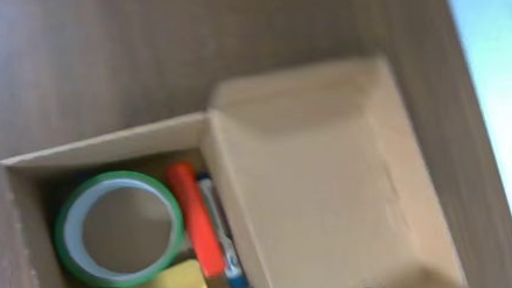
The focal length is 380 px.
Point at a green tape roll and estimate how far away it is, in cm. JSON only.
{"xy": [107, 182], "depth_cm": 29.8}
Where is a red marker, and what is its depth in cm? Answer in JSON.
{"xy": [180, 176], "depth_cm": 33.0}
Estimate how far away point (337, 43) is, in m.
0.444
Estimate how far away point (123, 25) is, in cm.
36.8
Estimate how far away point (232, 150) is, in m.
0.278
